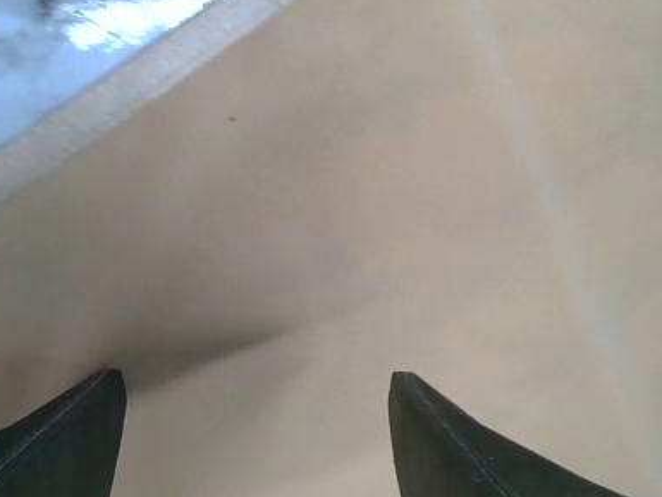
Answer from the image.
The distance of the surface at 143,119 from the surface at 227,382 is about 6.6 cm.
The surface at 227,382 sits 16.3 cm from the camera.
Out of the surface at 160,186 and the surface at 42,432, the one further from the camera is the surface at 160,186.
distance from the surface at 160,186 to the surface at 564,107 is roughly 11.4 cm
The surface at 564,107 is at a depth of 19.1 cm.
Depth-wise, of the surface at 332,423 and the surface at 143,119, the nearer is the surface at 143,119.
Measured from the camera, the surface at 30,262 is 13.2 cm away.
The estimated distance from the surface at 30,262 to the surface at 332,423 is 9.2 cm.
